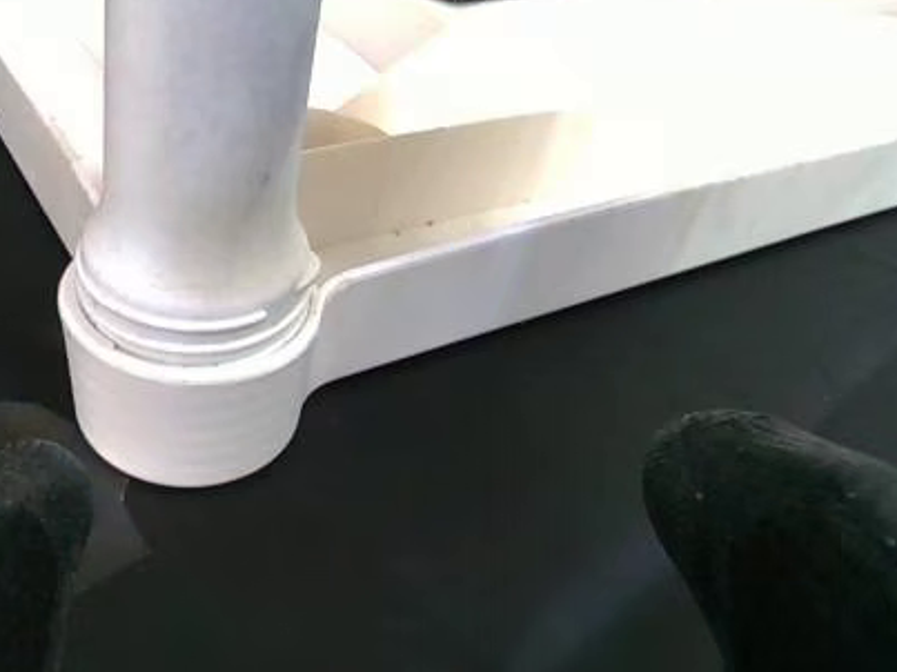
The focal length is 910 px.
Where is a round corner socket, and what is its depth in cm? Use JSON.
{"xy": [181, 426], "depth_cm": 19.0}
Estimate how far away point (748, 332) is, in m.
0.277
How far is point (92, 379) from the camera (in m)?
0.191
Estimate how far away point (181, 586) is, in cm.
18.4
